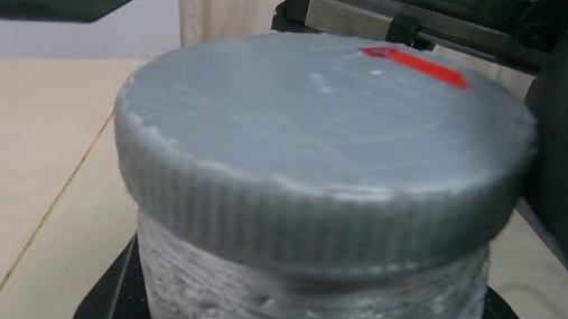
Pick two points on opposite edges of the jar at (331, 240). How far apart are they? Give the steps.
Real size ≈ 4.4 cm
Edge pixels: (138, 235), (487, 245)
Size in pixels = √((487 - 138)² + (245 - 235)²) = 349 px
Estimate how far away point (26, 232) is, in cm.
33.4
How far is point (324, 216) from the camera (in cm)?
4.9
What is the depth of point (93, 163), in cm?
41.5
